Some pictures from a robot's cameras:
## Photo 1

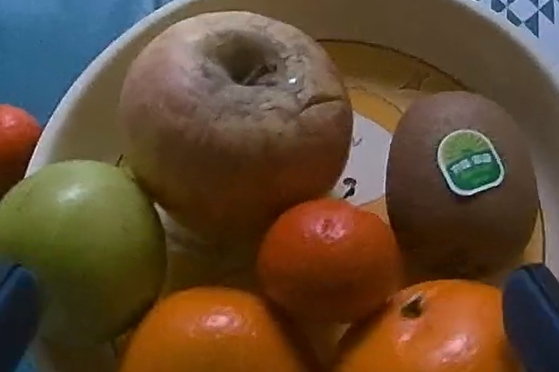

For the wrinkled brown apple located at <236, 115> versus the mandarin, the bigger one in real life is the wrinkled brown apple.
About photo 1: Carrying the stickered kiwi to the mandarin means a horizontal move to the left in the frame.
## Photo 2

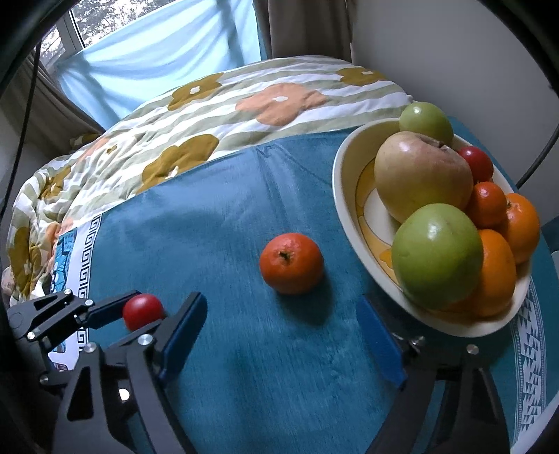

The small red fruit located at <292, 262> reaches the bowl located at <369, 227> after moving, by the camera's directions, 5.8 centimeters right, 2.1 centimeters up and 2.7 centimeters forward.
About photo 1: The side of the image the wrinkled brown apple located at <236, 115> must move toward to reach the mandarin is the right.
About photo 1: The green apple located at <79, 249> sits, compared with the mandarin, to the left in the photo.
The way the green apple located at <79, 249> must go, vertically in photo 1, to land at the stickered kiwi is up.
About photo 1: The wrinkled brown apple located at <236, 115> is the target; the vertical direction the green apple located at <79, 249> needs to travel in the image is up.
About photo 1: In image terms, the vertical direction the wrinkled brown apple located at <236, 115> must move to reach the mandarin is down.
